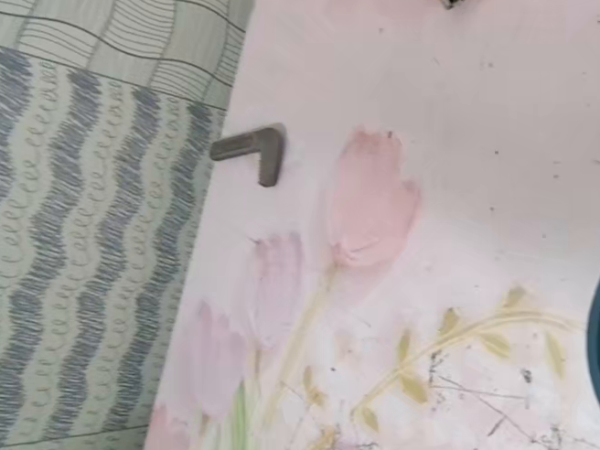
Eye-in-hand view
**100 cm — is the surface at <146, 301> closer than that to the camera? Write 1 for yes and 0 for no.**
1

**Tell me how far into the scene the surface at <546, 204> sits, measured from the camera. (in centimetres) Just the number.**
35.4

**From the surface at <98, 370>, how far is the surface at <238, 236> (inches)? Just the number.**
9.0

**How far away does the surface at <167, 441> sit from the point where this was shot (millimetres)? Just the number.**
714

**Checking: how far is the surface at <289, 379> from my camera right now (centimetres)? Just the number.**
55.4

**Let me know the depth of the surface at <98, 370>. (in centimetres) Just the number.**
76.3

